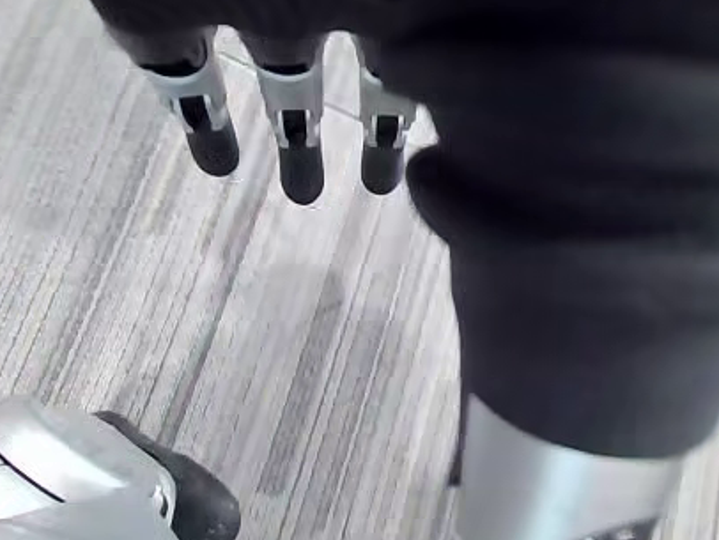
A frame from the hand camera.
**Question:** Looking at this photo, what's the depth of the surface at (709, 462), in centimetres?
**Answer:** 76.6 cm

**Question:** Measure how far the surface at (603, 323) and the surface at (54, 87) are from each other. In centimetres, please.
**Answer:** 59.6 cm

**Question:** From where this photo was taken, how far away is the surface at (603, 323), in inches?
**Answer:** 2.6 in

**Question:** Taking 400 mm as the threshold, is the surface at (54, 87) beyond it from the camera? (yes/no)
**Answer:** yes

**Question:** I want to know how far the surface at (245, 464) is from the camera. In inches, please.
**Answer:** 22.5 in

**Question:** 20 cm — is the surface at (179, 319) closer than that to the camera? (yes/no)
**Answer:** no

